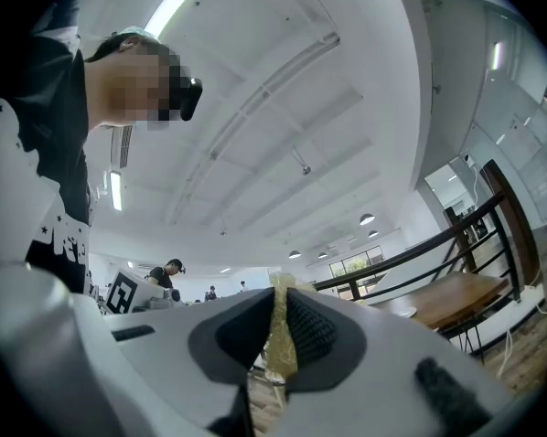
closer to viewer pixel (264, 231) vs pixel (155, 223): pixel (155, 223)
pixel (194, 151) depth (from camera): 2.27 m
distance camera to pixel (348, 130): 2.65 m
